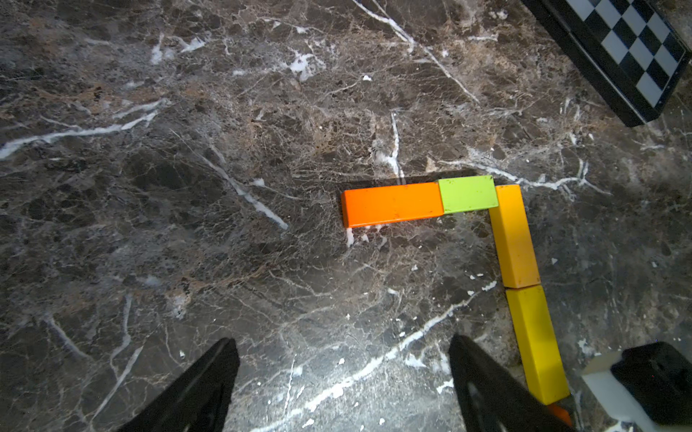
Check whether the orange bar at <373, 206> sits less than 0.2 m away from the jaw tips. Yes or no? yes
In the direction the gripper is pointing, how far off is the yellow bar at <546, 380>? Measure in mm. 63 mm
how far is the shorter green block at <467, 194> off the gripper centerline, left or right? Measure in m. right: 0.118 m
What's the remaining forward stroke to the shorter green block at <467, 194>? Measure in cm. 14.4 cm
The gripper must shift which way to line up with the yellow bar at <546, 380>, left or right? right
